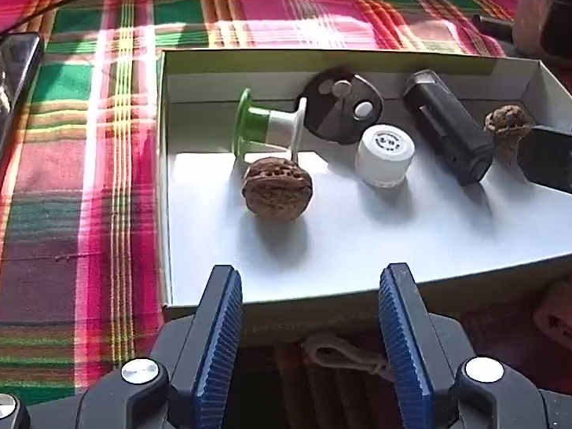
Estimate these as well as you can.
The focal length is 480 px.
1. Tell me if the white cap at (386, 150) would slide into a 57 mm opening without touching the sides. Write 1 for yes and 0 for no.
1
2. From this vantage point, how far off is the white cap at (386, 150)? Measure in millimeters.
roughly 228 mm
